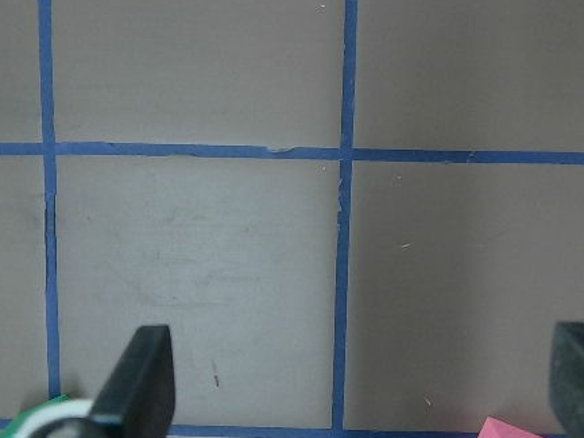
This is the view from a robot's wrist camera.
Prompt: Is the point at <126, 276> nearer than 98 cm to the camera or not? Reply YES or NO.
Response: YES

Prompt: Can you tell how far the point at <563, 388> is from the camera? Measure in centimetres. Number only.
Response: 13.7

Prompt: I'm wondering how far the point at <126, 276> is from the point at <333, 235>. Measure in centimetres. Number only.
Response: 17.5

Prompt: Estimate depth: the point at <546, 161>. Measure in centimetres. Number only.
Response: 49.5

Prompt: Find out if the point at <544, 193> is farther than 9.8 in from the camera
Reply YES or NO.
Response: YES

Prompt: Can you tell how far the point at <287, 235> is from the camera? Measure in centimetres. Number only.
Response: 51.6

